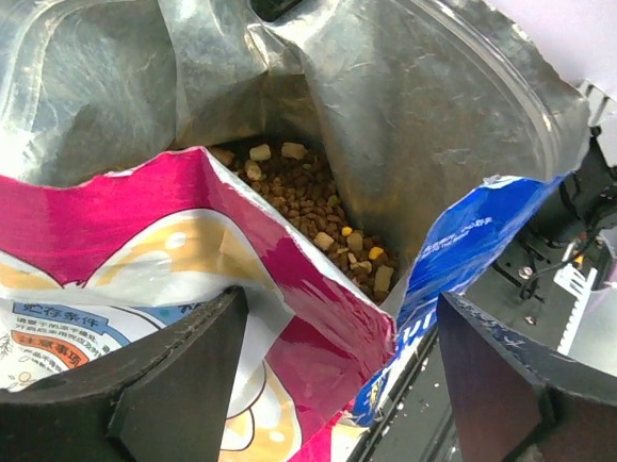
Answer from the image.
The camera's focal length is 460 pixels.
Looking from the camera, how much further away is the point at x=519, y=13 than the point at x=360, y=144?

The point at x=519, y=13 is farther by 43.3 centimetres.

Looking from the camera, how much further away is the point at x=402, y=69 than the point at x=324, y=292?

The point at x=402, y=69 is farther by 10.5 centimetres.

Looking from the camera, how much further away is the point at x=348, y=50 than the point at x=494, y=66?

The point at x=348, y=50 is farther by 3.8 centimetres.

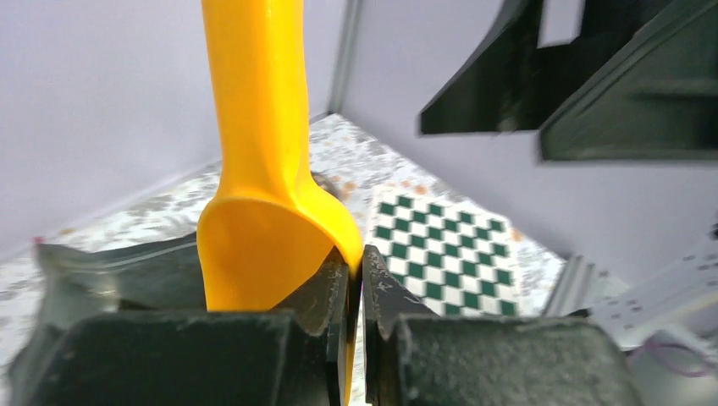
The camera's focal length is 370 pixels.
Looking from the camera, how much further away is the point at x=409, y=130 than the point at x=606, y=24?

The point at x=409, y=130 is farther by 77.8 centimetres.

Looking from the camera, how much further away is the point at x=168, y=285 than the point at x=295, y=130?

The point at x=168, y=285 is farther by 21.9 centimetres.

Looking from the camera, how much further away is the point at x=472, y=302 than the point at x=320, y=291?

The point at x=472, y=302 is farther by 59.3 centimetres.

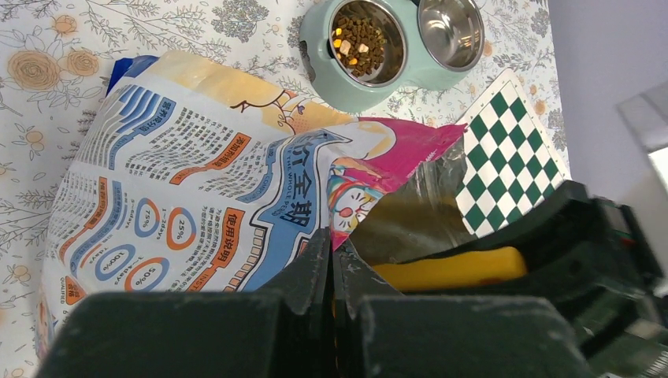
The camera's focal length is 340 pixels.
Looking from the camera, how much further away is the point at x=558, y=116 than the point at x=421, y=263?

The point at x=558, y=116 is farther by 48.7 centimetres.

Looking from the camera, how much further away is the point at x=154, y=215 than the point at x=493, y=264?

The point at x=154, y=215 is farther by 3.4 centimetres.

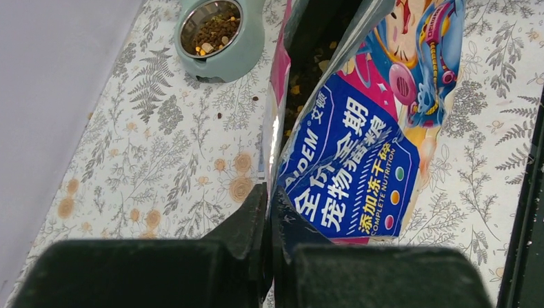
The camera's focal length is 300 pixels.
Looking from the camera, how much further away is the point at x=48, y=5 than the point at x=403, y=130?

The point at x=48, y=5 is farther by 26.7 centimetres.

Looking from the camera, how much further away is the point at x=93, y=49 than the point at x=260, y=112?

The point at x=93, y=49 is farther by 11.2 centimetres.

